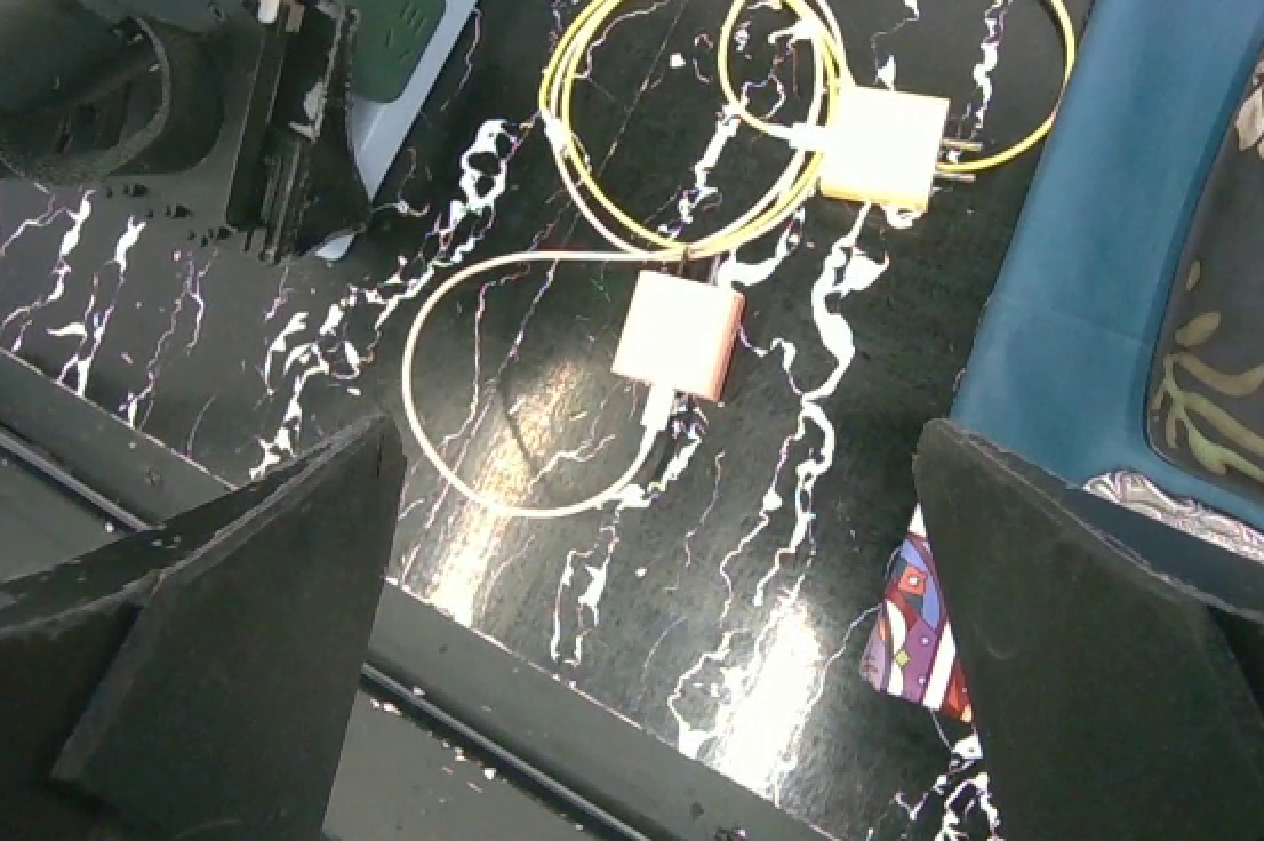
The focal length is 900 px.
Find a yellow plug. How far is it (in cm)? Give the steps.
Location: (883, 142)
Opposite edges: (826, 136), (936, 158)
Apparent size = √((936 - 826)² + (158 - 136)²) = 112 px
Real size ≈ 4.2 cm
Distance = focal length × real size / apparent size = 900 × 4.2 / 112 = 33.8 cm
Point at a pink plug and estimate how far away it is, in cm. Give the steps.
Location: (677, 334)
Opposite edges: (627, 320), (733, 349)
Apparent size = √((733 - 627)² + (349 - 320)²) = 110 px
Real size ≈ 4.3 cm
Distance = focal length × real size / apparent size = 900 × 4.3 / 110 = 35.2 cm
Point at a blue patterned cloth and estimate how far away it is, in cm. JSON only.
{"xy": [1208, 106], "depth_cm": 33.9}
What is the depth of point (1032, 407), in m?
0.33
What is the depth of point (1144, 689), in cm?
7.7
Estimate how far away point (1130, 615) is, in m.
0.08
